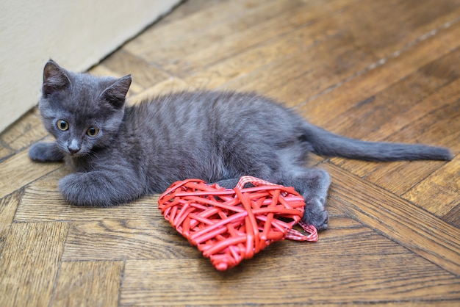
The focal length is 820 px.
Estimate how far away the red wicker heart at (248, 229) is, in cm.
67.0
